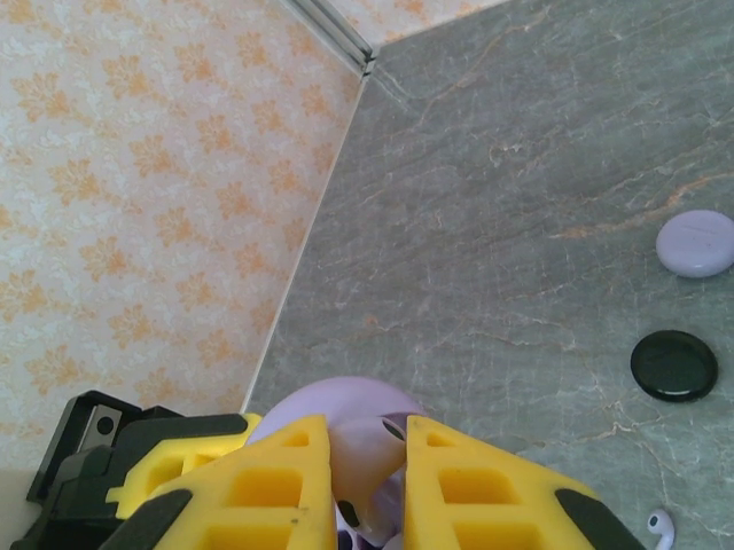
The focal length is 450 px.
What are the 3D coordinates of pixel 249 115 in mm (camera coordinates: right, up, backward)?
(-183, 234, -668)

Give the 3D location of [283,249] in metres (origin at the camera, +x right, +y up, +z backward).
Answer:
(-0.143, 0.036, -0.732)

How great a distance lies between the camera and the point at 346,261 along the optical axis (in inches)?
23.06

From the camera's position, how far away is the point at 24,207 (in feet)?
1.62

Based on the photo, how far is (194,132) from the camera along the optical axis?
614 mm

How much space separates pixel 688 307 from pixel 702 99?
6.95 inches

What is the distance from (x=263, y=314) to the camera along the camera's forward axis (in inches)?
28.28

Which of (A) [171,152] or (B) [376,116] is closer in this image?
(A) [171,152]

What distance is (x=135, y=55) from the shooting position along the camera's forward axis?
1.822ft

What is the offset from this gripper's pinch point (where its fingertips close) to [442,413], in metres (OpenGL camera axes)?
(0.065, -0.097, -0.323)

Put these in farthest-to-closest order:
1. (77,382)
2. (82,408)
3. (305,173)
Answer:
(305,173) > (77,382) > (82,408)

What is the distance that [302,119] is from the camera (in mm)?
732

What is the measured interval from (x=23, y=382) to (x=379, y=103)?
57.8 centimetres

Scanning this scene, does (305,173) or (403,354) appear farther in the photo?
(305,173)

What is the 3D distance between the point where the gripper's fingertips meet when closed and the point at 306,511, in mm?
36

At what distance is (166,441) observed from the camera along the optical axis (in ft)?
0.41

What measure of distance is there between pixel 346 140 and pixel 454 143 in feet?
0.70

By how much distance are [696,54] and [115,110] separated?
613 mm

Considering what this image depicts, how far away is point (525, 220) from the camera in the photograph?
429mm

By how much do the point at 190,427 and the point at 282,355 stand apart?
1.603 ft

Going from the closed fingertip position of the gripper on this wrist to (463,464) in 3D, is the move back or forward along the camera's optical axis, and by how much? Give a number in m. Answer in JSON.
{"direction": "back", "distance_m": 0.022}

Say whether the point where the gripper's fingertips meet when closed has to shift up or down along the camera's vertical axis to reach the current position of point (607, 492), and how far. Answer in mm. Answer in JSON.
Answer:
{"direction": "down", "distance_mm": 119}

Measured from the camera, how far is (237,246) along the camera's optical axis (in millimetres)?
677

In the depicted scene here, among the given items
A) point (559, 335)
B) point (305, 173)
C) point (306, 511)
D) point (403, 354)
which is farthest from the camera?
point (305, 173)

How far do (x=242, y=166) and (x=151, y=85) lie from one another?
15.6 cm

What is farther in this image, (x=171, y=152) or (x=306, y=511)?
(x=171, y=152)

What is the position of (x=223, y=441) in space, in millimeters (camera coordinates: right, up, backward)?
(-40, -46, -121)
